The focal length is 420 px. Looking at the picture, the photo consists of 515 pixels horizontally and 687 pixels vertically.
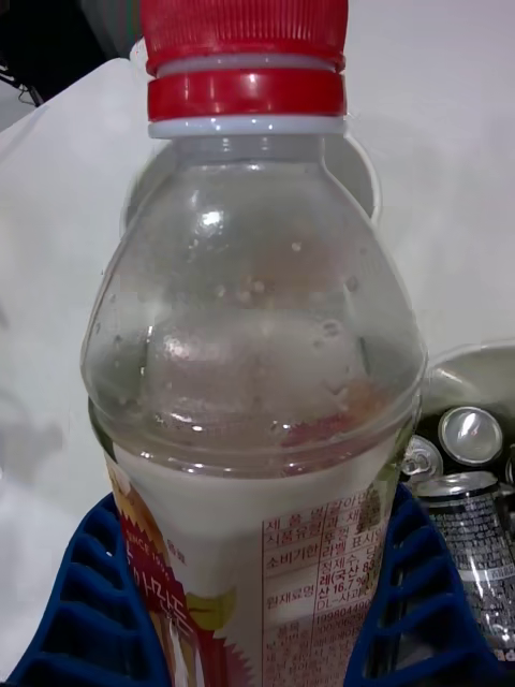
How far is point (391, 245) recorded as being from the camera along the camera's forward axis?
54.1 centimetres

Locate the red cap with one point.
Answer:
(247,49)

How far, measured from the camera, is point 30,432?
0.53m

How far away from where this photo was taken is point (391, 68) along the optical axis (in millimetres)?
638

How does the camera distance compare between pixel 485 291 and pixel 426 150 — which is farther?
pixel 426 150

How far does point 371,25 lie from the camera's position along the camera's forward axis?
0.68m

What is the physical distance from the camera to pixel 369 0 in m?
0.69

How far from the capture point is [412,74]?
627 millimetres

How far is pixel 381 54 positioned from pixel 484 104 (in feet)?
0.60

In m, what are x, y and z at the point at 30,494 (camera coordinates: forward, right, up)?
(0.501, -0.267, -0.177)

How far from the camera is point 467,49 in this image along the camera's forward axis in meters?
0.63

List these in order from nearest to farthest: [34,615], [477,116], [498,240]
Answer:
[34,615]
[498,240]
[477,116]

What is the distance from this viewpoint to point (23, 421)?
538 millimetres

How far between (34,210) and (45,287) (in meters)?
0.15

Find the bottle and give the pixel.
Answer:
[259, 354]

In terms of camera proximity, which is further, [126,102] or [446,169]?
[126,102]

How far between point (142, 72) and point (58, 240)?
35.2cm

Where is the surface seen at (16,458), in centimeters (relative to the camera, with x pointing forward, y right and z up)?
(52.0, -29.4, -13.9)

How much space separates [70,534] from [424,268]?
0.53 metres
